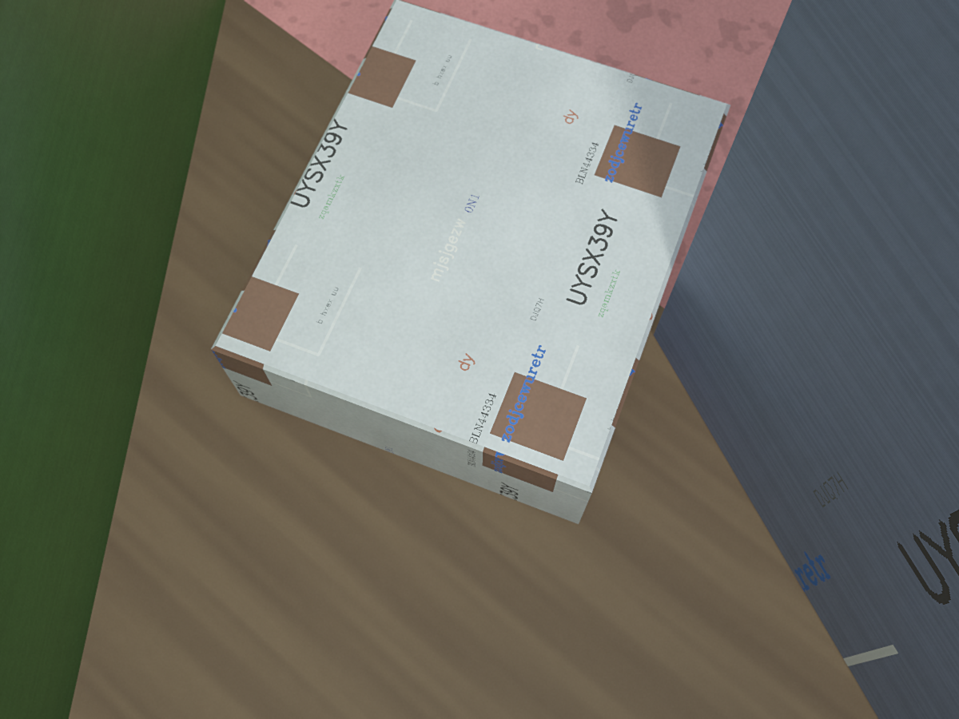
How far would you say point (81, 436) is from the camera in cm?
18.8

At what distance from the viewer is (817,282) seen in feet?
0.479

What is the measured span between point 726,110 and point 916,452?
96mm

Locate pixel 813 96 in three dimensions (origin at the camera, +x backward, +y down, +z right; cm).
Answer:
(-12.8, -3.3, 4.2)

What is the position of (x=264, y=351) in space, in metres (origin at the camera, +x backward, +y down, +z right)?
(-0.191, -0.001, -0.040)

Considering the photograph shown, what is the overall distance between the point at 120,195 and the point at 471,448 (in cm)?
8.4

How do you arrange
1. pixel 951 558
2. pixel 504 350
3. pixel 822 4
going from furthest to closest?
pixel 504 350 → pixel 951 558 → pixel 822 4

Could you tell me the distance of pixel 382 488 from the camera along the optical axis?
209 mm

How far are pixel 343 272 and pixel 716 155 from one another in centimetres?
9.7

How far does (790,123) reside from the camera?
0.135 m

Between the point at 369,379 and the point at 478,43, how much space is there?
0.258ft

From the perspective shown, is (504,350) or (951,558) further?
(504,350)

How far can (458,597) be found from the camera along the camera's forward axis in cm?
20.1

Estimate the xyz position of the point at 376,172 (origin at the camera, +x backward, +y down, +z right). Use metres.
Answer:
(-0.205, -0.037, -0.021)

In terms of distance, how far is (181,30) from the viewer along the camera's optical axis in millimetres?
224

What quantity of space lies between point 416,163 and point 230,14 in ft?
0.270

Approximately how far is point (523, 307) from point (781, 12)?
0.386 feet

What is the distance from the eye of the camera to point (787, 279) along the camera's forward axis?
0.154 m

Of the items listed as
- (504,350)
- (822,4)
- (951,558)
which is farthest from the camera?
(504,350)

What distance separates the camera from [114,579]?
0.202 m

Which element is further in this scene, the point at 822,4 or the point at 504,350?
the point at 504,350

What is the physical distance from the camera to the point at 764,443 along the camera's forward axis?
0.189 m
